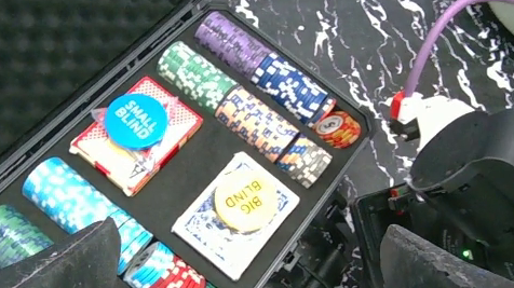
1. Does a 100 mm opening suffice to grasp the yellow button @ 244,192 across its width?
yes
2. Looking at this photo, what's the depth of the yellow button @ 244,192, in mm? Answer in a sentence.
The yellow button @ 244,192 has a depth from the camera of 372 mm.
